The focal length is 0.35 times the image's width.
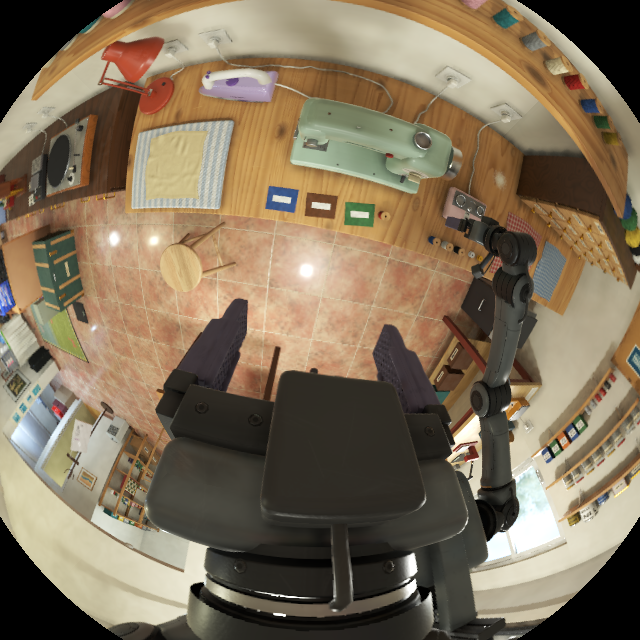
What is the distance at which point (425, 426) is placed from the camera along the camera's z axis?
0.071m

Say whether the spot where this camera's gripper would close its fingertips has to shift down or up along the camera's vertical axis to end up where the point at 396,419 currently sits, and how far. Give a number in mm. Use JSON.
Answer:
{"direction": "down", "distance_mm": 17}

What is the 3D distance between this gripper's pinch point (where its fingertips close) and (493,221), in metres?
0.504

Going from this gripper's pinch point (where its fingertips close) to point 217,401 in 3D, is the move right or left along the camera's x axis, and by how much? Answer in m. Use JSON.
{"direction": "left", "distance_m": 0.029}

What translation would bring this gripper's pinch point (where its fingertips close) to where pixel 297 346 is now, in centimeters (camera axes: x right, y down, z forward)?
(-18.8, 22.0, 175.5)

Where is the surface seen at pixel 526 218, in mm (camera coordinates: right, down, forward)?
(914, -449, 630)

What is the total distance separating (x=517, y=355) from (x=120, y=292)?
12.096 feet

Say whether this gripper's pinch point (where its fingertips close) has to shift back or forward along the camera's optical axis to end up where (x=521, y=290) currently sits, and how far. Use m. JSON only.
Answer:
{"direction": "forward", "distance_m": 0.147}

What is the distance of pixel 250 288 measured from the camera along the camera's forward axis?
5.359 feet

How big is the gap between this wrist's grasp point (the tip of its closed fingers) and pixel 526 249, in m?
0.423

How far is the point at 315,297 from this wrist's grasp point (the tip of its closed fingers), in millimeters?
1530

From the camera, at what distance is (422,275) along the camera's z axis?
1.581 meters

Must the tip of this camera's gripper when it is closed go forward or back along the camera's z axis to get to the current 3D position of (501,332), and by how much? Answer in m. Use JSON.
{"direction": "forward", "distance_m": 0.212}

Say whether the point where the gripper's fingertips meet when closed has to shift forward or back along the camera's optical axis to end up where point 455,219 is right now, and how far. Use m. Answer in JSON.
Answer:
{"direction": "forward", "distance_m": 0.288}

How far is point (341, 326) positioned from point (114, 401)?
407.9cm

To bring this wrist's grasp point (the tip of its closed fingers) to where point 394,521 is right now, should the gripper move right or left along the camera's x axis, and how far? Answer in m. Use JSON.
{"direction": "right", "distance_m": 0.023}

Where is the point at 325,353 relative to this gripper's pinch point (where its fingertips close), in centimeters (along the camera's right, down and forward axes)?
(5.2, 28.5, 179.6)

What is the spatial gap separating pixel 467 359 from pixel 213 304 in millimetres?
2133

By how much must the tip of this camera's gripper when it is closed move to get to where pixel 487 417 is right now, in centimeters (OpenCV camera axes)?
(42.4, 23.9, 26.4)

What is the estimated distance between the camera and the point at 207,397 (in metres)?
0.065
